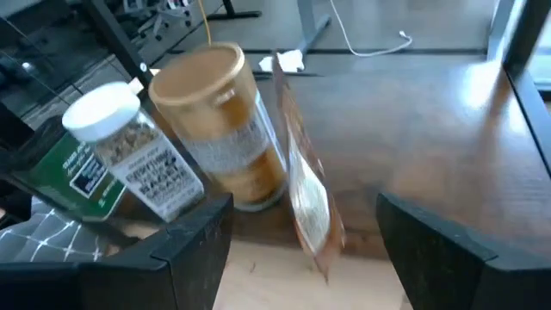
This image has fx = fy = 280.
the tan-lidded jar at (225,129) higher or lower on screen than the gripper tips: higher
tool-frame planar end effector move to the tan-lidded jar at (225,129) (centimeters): left 4.2 and up 1.4
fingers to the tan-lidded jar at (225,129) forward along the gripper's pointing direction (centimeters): 6.0
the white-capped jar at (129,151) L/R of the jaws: left
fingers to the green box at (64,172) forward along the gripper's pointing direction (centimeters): 10.8
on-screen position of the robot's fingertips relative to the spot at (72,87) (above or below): below
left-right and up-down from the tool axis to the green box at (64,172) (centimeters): left 18.5 and down 3.5
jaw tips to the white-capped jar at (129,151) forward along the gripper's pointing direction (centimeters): 7.5
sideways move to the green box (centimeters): left 18.5
